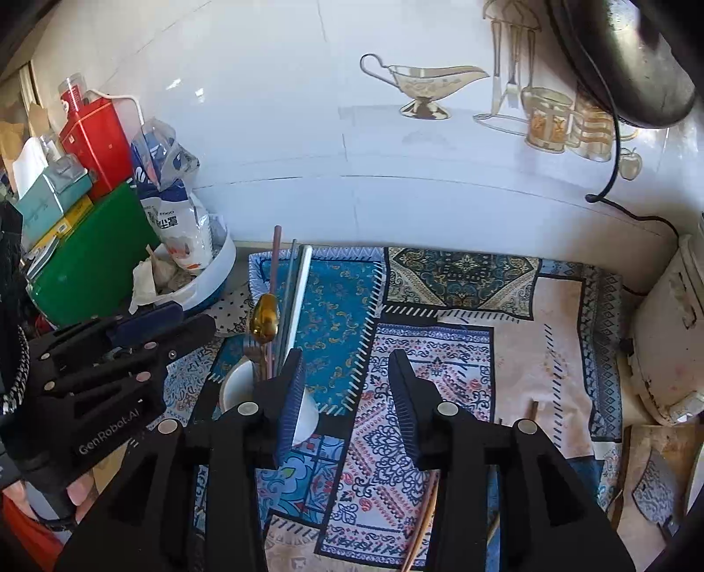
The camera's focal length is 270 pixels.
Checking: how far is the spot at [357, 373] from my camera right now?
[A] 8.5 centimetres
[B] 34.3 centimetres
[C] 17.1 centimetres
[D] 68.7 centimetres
[B]
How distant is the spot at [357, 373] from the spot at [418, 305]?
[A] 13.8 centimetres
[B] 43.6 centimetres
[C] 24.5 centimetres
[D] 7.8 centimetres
[A]
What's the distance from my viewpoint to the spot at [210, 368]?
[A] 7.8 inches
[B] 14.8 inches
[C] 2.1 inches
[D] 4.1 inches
[B]
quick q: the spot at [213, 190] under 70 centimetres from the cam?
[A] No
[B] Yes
[B]
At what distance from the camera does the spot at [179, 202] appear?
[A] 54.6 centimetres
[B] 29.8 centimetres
[B]
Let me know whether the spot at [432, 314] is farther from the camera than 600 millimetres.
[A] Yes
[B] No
[B]
